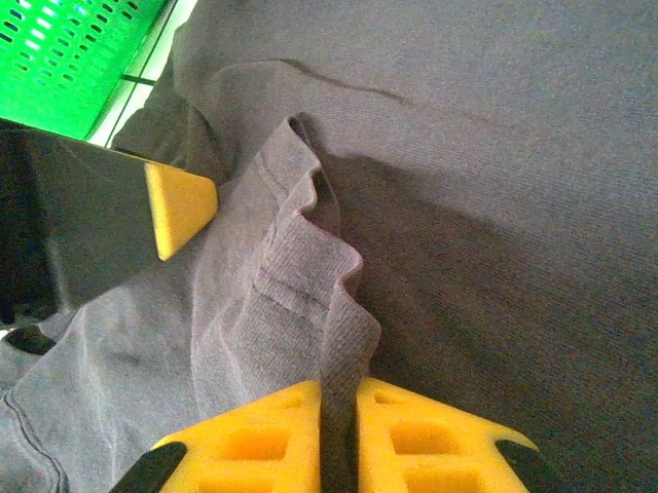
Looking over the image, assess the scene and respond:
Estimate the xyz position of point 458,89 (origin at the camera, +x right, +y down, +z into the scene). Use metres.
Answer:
(0.041, -0.051, 0.127)

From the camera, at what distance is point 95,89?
0.277 m

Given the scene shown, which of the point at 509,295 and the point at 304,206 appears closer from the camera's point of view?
the point at 509,295

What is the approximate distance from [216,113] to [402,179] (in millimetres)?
110

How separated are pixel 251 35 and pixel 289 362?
0.542ft

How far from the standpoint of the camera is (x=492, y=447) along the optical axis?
60 millimetres

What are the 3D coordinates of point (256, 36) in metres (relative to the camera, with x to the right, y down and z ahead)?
(-0.035, -0.105, 0.198)

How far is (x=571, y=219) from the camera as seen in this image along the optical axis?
9.8 centimetres

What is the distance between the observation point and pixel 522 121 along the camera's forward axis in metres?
0.112

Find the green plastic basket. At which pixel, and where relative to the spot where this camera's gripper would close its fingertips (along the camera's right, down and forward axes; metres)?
(72, 51), offset (-0.163, -0.160, 0.160)

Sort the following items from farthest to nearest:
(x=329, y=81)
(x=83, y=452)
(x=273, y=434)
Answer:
(x=83, y=452)
(x=329, y=81)
(x=273, y=434)

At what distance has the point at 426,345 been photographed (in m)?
0.111

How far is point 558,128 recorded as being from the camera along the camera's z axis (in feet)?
0.347

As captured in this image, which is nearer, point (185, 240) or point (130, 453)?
point (185, 240)

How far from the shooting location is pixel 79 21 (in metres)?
0.246

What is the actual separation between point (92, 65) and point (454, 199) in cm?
26.7

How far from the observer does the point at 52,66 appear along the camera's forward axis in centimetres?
25.0

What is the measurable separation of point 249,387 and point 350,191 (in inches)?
2.78
